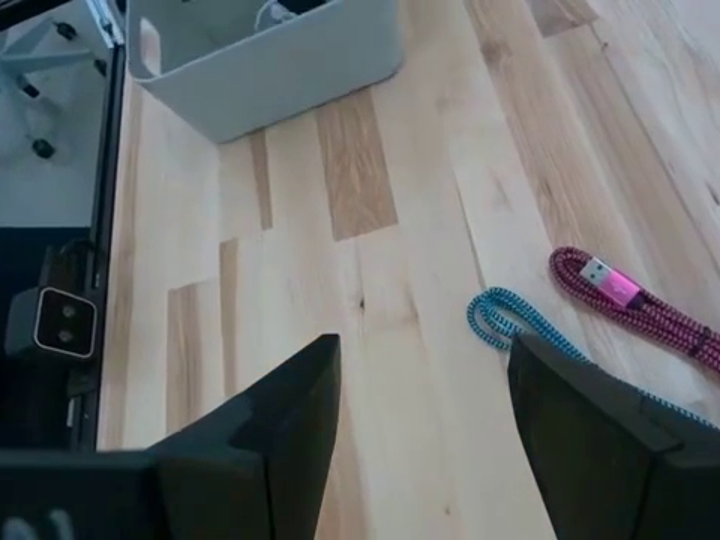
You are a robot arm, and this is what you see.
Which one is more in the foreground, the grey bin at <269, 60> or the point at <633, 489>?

The point at <633, 489>.

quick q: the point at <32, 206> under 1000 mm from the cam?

Nope.

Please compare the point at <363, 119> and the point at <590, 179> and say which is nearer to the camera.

The point at <590, 179>.

